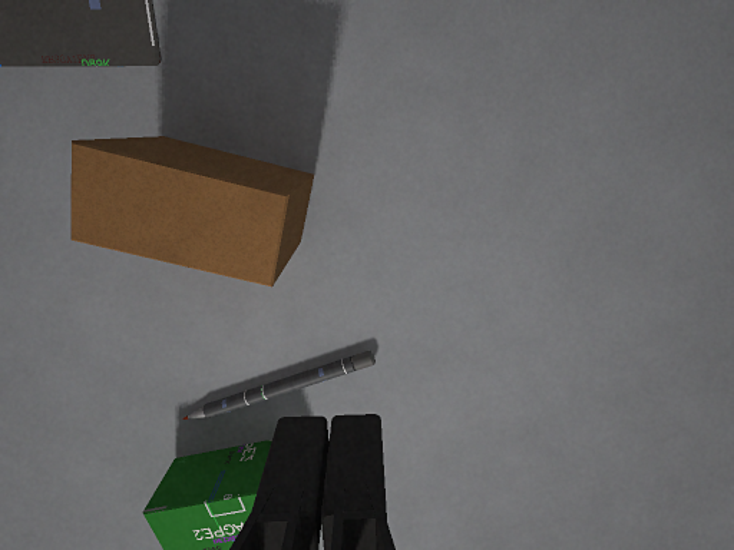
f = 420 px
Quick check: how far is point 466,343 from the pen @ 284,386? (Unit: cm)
10.2 centimetres
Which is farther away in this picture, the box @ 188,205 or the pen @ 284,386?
The pen
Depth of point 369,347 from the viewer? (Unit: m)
0.229 metres
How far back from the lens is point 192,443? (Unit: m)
0.253 metres
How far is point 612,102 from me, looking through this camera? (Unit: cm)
18.5 centimetres
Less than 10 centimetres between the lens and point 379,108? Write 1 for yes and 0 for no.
0
